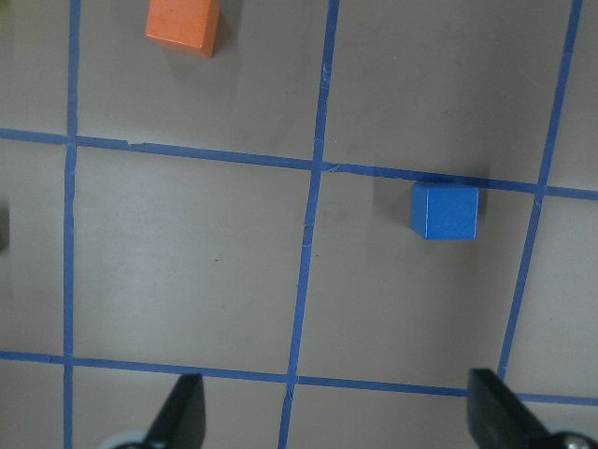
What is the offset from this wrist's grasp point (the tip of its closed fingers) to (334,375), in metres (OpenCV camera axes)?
(0.025, 0.111, 0.327)

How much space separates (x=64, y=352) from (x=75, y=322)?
38mm

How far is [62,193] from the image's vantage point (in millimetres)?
439

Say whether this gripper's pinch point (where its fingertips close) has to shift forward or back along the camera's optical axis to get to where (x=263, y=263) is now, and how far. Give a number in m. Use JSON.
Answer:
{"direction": "forward", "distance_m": 0.300}

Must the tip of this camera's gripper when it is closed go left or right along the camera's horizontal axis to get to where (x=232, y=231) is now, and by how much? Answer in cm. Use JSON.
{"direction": "left", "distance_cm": 8.3}

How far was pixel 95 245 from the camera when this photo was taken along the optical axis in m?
0.45

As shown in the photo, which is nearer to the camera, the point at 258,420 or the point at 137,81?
the point at 137,81

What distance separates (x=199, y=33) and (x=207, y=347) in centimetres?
31.6

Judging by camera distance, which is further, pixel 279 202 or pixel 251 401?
pixel 251 401

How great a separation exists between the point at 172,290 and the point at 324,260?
0.541 feet

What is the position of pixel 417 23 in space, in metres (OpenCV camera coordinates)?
(0.113, -0.194, 0.420)

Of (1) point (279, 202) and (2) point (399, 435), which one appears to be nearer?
(1) point (279, 202)

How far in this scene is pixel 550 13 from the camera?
423mm

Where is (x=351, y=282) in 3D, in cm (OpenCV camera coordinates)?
(5.5, 6.3, 46.7)

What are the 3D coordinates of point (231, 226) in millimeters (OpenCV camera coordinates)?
(-72, 2, 451)

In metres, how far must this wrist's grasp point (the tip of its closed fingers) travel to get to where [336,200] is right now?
0.30

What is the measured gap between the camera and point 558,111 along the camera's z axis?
1.445ft

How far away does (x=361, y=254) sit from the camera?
1.514 ft

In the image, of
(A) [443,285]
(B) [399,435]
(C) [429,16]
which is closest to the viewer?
(C) [429,16]

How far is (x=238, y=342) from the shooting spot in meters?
0.48

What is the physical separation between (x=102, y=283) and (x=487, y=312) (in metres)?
0.42

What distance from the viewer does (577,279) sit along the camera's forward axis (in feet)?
1.56

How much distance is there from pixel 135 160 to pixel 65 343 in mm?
215

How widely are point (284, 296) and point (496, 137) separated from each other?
274mm

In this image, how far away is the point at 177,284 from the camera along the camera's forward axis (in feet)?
1.51

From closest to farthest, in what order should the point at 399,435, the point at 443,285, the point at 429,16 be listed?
the point at 429,16 < the point at 443,285 < the point at 399,435

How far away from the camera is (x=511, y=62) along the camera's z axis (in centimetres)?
43.0
